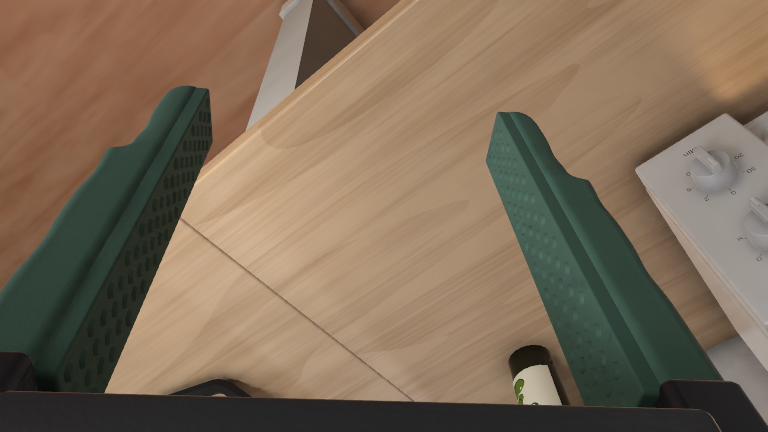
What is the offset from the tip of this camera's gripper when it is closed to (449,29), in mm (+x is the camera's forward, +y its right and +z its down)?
(409, 75, -162)

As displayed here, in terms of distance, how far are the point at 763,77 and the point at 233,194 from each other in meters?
0.607

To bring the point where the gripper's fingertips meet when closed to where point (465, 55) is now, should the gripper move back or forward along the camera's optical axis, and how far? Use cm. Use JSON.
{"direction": "forward", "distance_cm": 42.5}

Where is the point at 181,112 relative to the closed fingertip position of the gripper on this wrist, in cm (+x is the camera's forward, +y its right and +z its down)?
(-2.4, -4.2, 0.0)

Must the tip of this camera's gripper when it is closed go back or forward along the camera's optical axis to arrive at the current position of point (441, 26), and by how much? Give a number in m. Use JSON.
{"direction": "forward", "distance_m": 0.407}

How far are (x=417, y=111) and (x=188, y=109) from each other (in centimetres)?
49.5

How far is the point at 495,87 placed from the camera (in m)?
0.613

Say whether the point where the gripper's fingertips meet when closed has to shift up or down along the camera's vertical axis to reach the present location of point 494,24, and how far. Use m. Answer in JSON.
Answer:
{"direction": "up", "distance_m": 0.167}

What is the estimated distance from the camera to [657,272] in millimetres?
775

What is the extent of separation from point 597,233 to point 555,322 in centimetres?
2.0

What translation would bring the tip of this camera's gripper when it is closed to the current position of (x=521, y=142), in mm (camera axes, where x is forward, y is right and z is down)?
(-17, 45, 7)

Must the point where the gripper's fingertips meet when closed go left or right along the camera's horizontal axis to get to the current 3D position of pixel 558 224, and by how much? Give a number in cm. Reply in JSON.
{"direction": "right", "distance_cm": 4.5}

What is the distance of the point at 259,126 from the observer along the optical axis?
24.99 inches

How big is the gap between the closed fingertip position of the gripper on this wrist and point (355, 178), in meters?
0.503

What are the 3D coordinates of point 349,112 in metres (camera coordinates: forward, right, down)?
(0.621, -0.038, -0.113)

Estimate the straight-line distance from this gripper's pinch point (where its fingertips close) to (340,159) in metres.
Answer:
0.490

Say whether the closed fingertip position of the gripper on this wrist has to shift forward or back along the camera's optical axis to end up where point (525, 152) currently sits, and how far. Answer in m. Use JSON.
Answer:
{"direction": "back", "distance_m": 0.022}

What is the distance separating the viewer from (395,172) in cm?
66.6

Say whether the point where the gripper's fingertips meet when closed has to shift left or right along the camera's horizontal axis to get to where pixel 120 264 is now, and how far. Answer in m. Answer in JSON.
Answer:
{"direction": "left", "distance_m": 0.036}

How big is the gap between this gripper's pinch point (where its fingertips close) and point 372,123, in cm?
47.0
